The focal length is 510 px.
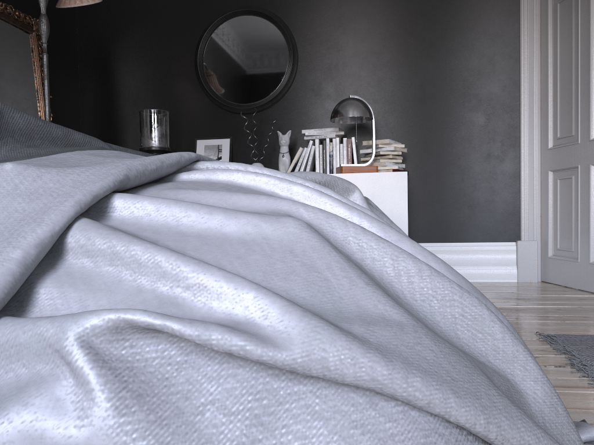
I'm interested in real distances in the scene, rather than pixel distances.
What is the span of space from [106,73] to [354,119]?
238 cm

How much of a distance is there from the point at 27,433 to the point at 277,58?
435 centimetres

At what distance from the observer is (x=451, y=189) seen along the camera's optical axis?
4.29m

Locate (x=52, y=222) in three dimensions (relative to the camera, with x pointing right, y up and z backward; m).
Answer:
(-0.27, 0.01, -0.57)

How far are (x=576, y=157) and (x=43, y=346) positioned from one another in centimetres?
402

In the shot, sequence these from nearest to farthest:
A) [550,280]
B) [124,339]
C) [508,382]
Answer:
[124,339]
[508,382]
[550,280]

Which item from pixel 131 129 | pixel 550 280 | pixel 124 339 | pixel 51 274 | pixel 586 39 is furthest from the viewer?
pixel 131 129

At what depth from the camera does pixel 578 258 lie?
3.72 metres

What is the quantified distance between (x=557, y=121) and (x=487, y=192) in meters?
0.74

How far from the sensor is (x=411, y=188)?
171 inches

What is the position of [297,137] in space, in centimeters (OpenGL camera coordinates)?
(0, 83, -447)

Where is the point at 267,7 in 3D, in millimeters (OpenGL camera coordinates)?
(-259, 1958, -4461)

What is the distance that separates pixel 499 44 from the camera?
13.7 feet

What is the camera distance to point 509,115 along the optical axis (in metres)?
4.19

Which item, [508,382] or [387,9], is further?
[387,9]

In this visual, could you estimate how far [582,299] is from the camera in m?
3.36

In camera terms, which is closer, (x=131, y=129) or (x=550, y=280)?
(x=550, y=280)

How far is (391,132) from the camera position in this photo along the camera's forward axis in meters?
4.34

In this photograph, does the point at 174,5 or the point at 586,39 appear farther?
the point at 174,5

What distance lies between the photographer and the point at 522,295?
3568 mm

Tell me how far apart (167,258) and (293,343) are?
0.16 meters

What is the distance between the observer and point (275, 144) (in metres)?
4.50

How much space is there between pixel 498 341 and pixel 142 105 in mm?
4492
